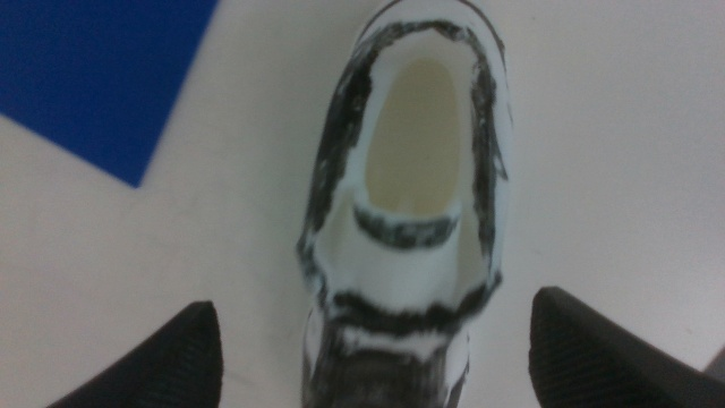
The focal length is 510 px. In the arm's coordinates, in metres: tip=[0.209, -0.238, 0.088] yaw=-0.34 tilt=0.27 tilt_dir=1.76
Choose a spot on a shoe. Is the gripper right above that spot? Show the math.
Shoe: at (408, 215)
Spot straight below the gripper: (386, 319)
Error right in the image ≈ 0.006 m
Error up in the image ≈ 0.025 m
Image right, in the arm's axes = (cos(yaw), sin(yaw)) = (cos(-0.34), sin(-0.34)) = (0.943, -0.333)
Image up, in the arm's axes = (-sin(yaw), cos(yaw)) = (0.333, 0.943)
Move = error right × image right + error up × image up = 0.006 × (0.943, -0.333) + 0.025 × (0.333, 0.943) = (0.014, 0.022) m
Goal = tip + move = (0.209, -0.238) + (0.014, 0.022) = (0.223, -0.216) m
Length of the move = √(0.014² + 0.022²) = 0.026 m
Lined up (within 0.02 m)? 0.026 ≥ 0.02, so no
